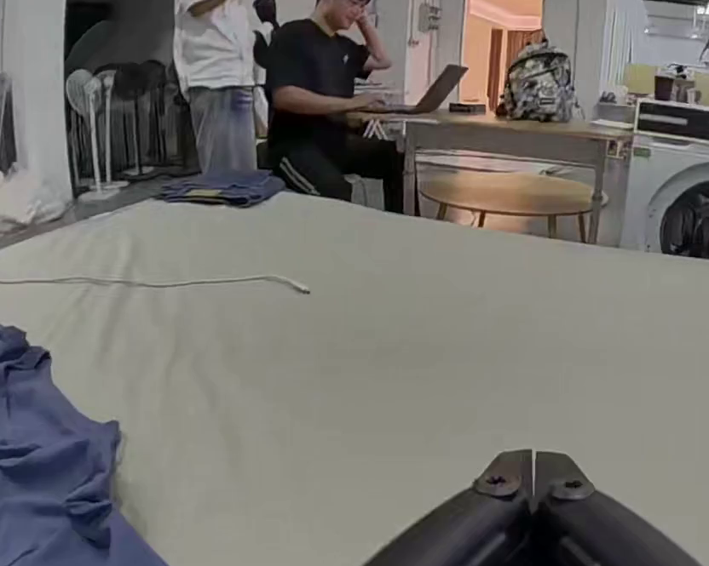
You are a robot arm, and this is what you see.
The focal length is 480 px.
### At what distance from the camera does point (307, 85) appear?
174.4 centimeters

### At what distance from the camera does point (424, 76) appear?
622.5 centimeters

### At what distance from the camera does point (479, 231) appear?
94.4 centimeters

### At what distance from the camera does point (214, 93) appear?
149.5 centimeters

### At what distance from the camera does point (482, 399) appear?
44.5 centimeters

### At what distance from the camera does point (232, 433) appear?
43.0 centimeters

